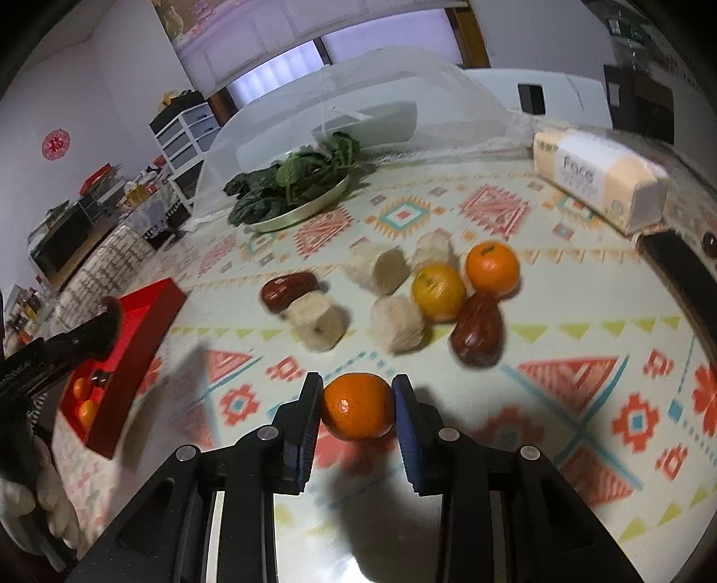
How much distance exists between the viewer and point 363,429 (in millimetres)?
98

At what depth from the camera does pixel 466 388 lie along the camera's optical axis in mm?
128

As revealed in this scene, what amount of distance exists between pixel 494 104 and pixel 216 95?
1.664 metres

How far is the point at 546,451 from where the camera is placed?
0.296ft

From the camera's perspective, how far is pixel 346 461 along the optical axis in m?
0.123

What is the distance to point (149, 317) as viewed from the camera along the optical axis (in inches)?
9.82

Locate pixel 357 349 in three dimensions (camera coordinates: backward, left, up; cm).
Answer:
(-16.8, -0.2, -2.4)

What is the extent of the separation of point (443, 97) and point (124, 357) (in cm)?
50.9

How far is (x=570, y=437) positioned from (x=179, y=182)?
6.118 ft

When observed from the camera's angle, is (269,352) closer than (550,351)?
No

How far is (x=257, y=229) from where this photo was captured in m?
0.333

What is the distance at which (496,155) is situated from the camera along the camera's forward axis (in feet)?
0.916

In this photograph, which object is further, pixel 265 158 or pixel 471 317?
pixel 265 158

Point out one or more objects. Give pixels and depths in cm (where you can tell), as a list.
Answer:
- mesh food cover (358, 94)
- wrapped tissue pack (600, 177)
- tray (130, 341): 22.1 cm
- black remote (685, 278)

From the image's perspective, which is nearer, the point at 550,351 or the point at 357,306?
the point at 550,351

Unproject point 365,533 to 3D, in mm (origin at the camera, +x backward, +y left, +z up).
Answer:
(-95, -5, -101)

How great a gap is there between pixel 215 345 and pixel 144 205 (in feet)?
5.027

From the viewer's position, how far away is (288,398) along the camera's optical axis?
16.0cm
